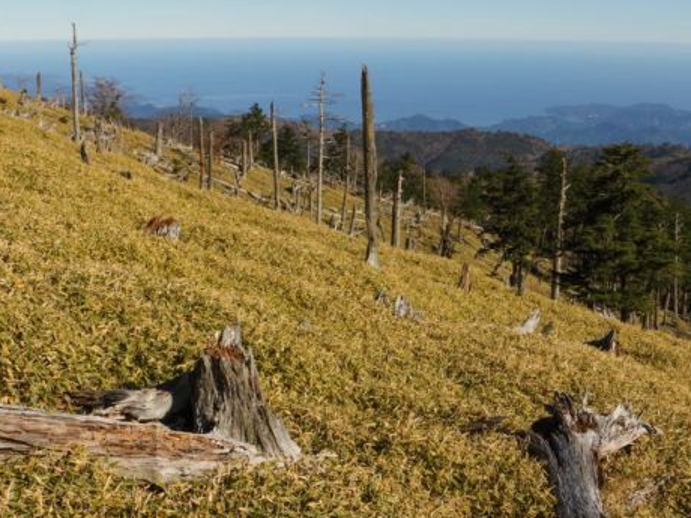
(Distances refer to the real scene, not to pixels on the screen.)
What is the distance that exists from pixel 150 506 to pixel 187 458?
0.68 meters

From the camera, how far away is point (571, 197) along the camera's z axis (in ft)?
164

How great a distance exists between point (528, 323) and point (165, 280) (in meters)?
14.1

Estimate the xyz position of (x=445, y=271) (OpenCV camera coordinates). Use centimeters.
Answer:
(566, 65, 3304)

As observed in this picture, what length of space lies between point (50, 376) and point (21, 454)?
242cm

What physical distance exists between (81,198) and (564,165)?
37.4m

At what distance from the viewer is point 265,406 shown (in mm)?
7678

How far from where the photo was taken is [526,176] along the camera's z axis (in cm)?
5400

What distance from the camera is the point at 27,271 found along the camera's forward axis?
11.3 m

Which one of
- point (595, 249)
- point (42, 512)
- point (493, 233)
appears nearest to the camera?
point (42, 512)

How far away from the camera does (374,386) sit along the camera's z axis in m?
11.5

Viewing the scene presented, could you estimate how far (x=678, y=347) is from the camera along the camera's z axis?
26005 mm

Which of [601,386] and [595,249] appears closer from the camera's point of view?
[601,386]

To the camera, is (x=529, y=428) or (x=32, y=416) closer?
(x=32, y=416)

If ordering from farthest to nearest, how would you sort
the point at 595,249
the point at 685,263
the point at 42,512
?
the point at 685,263 → the point at 595,249 → the point at 42,512

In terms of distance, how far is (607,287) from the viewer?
43.7m

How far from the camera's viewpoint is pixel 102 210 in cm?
1964

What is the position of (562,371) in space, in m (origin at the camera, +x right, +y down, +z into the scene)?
(5.64, 2.91, 15.18)

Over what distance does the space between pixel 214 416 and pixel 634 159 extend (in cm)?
4452

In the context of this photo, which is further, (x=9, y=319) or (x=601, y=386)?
(x=601, y=386)

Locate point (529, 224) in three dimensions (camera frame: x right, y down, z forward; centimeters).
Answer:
(1696, -317, 5313)

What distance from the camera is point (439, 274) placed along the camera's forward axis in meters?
31.9

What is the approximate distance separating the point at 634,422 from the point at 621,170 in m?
37.3
